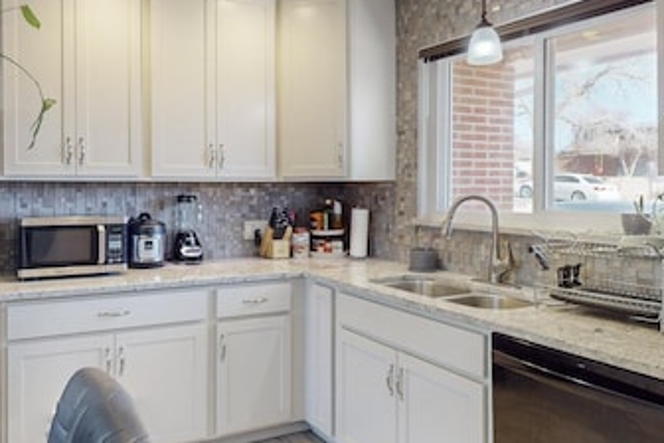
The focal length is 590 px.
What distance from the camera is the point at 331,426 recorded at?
9.53 ft

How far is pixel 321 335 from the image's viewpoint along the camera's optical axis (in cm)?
295

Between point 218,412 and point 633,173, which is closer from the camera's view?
point 633,173

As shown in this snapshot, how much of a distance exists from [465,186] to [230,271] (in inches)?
50.5

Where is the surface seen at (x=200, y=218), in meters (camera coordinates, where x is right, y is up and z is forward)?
(-0.76, 0.02, 3.38)

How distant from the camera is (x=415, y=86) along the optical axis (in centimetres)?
326

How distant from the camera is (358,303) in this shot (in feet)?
8.69

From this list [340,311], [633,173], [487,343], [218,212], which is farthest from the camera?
[218,212]

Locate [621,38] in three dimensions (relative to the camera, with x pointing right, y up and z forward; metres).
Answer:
(1.13, 0.72, 2.36)

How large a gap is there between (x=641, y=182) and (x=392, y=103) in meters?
1.44

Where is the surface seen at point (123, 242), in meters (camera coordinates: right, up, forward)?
(-1.03, -0.10, 2.87)

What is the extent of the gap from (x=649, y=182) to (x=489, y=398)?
3.39 ft

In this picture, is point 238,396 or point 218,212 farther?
point 218,212

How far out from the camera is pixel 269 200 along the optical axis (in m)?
3.60

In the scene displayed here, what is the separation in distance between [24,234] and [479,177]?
2.20 metres

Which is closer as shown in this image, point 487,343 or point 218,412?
point 487,343

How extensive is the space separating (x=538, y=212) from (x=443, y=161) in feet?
2.17

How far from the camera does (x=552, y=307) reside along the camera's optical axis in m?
2.19

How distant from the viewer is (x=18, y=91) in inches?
102

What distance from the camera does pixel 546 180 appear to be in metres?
2.69

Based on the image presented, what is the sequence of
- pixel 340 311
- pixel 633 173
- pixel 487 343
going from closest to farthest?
pixel 487 343, pixel 633 173, pixel 340 311

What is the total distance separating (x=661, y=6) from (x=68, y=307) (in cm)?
243

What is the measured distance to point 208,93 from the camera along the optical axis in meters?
3.10
